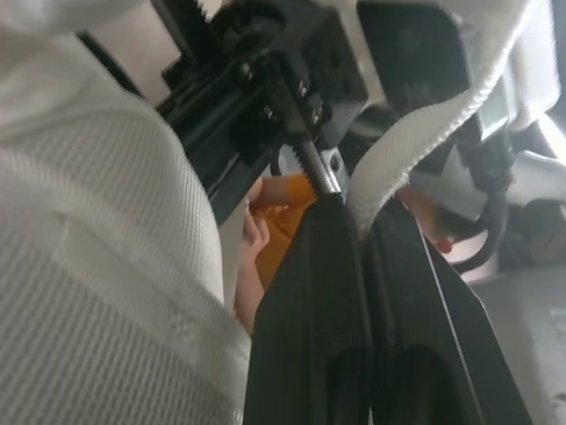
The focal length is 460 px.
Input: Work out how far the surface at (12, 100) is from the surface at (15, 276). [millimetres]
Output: 26 mm.
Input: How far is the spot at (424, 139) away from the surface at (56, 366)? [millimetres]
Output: 65 mm.
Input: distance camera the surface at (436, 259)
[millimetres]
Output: 70 mm.
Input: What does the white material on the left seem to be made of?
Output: Textured woven or mesh fabric
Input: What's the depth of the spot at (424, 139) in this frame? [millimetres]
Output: 75 mm.
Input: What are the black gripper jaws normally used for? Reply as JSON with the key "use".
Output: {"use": "grasping and holding objects"}
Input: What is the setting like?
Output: It looks like a cluttered indoor space with white fabric, black robotic equipment and a person partly in view.
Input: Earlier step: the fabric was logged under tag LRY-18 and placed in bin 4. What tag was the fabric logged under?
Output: LRY-18
